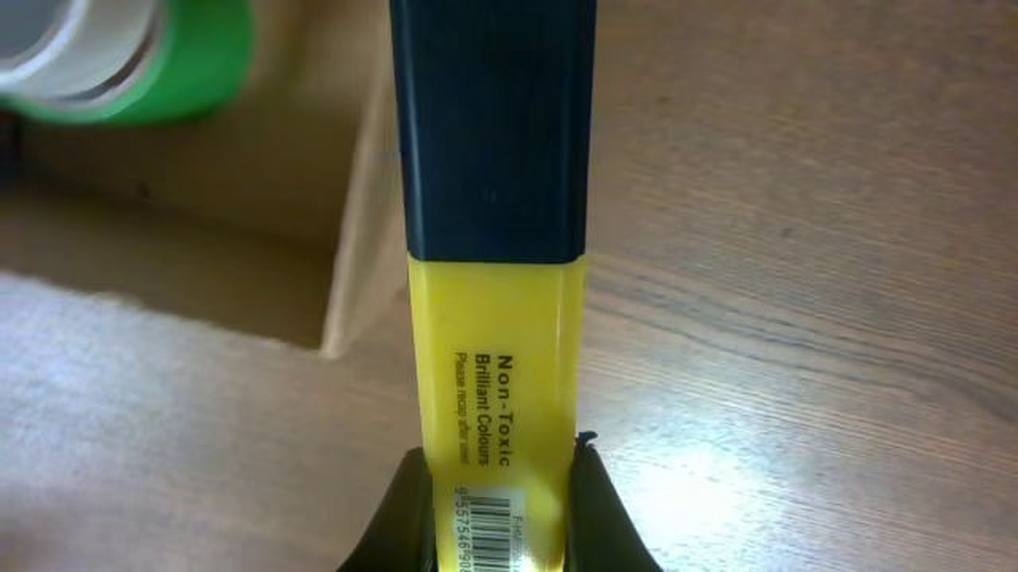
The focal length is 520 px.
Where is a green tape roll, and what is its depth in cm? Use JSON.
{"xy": [185, 80], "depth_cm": 19.2}
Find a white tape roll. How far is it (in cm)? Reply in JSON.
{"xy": [69, 53], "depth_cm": 15.5}
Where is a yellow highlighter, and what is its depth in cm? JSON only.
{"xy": [493, 56], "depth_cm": 5.8}
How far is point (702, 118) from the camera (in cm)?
22.3
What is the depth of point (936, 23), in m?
0.210
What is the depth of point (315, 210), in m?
0.238
